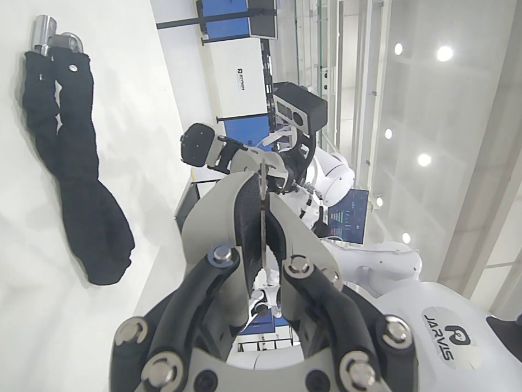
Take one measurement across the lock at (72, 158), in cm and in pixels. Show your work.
Physical size: about 28.4 cm
Edges: (38, 16), (104, 285)
Apparent size = sqrt((104 - 38)^2 + (285 - 16)^2) = 277 px
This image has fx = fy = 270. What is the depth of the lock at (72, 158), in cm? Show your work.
Depth = focal length * physical size / apparent size = 270 * 28.4 / 277 = 27.7 cm
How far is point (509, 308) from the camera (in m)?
3.777
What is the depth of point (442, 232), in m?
4.195
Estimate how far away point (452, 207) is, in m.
3.961
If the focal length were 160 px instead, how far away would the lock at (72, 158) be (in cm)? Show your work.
Depth = focal length * physical size / apparent size = 160 * 28.4 / 277 = 16.4 cm
